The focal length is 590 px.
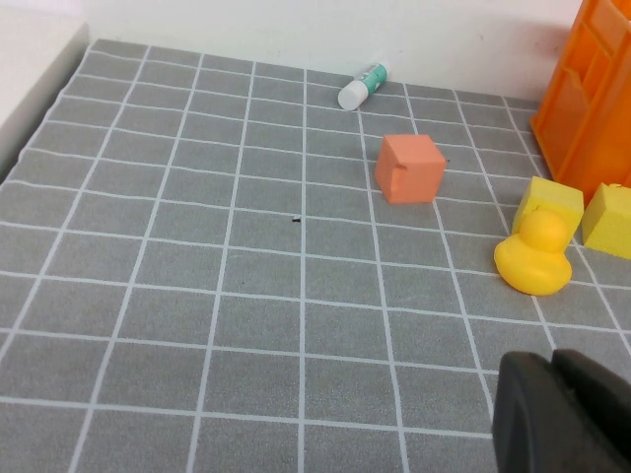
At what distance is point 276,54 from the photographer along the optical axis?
23.08 inches

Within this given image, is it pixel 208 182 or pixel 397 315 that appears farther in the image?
pixel 208 182

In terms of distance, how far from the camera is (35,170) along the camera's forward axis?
16.42 inches

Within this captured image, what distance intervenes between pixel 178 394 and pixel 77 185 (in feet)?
0.61

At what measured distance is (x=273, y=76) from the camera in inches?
22.62

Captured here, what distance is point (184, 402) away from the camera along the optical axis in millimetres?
296

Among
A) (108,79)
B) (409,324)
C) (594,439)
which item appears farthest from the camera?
(108,79)

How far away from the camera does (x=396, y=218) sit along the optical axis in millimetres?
433

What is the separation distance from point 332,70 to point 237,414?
399mm

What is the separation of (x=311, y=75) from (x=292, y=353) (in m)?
0.34

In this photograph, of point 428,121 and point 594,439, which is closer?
point 594,439

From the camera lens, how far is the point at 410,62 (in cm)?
58.7

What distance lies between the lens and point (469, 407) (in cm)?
31.6

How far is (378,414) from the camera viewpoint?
0.31 metres

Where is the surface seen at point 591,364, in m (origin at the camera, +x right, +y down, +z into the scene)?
(0.048, 0.021, 0.103)

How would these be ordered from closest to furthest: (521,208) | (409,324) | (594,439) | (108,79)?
(594,439) < (409,324) < (521,208) < (108,79)

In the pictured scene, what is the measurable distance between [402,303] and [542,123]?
26.8 cm

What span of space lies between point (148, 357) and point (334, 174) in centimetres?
21.5

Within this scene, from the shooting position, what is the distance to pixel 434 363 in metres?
0.34

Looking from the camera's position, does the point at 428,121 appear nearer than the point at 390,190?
No

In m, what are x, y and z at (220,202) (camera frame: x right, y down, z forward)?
(-0.065, -0.029, 0.419)

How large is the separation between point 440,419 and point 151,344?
157 mm

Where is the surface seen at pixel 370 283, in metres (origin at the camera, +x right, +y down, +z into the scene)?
(0.037, 0.025, 0.378)
